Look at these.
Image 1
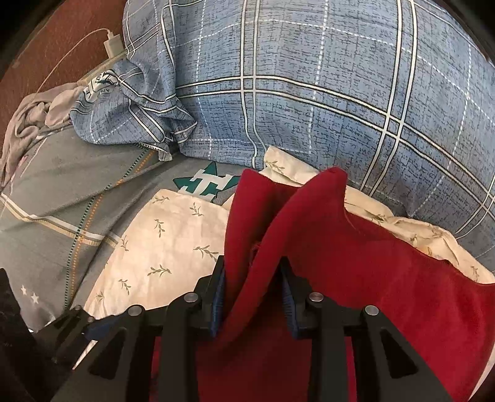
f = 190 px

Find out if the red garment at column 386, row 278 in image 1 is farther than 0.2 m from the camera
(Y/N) N.
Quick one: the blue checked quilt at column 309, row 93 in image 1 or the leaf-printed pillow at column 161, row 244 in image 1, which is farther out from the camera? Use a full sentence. Seen from the camera, of the leaf-printed pillow at column 161, row 244 in image 1 and the blue checked quilt at column 309, row 93 in image 1 the further one is the leaf-printed pillow.
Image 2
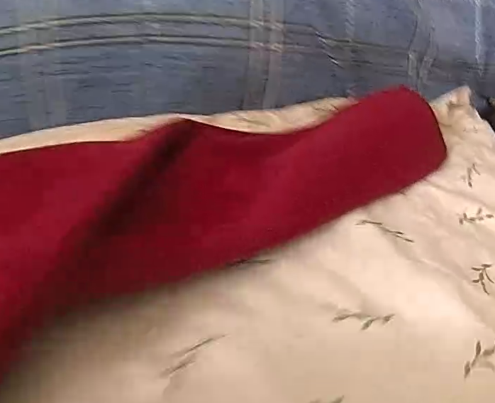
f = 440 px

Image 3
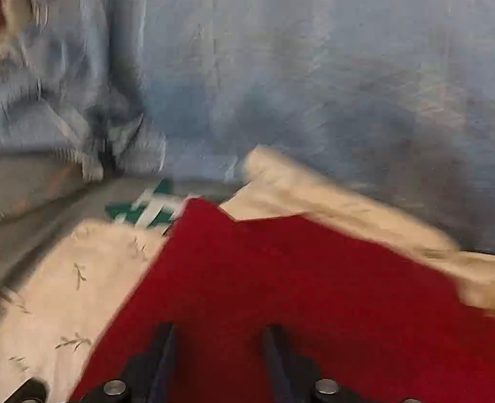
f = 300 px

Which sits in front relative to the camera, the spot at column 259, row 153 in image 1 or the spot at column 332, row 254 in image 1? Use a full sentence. Weighing the spot at column 259, row 153 in image 1 against the spot at column 332, row 254 in image 1 for camera distance, the nearer is the spot at column 332, row 254 in image 1.
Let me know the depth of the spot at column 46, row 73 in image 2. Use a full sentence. The depth of the spot at column 46, row 73 in image 2 is 0.264 m.
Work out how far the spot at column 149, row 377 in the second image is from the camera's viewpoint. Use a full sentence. Looking through the camera, the spot at column 149, row 377 in the second image is about 0.122 m away.
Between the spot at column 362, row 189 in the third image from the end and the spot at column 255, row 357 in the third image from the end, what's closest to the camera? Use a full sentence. Of the spot at column 362, row 189 in the third image from the end and the spot at column 255, row 357 in the third image from the end, the shallower in depth is the spot at column 255, row 357 in the third image from the end.
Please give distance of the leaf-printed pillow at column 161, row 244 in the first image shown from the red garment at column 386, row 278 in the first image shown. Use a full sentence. The vector from the leaf-printed pillow at column 161, row 244 in the first image shown to the red garment at column 386, row 278 in the first image shown has a length of 0.205 m.
